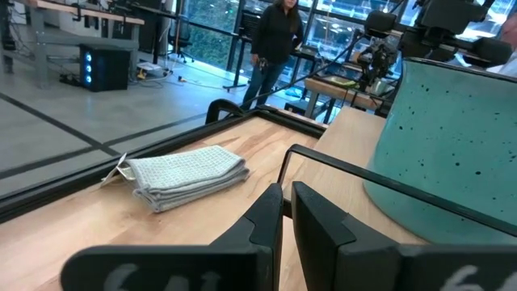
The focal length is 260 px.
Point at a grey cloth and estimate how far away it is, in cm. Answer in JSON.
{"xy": [178, 177], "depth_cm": 37.8}
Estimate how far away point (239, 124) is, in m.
0.716
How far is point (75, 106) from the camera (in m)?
2.611
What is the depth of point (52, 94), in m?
2.715
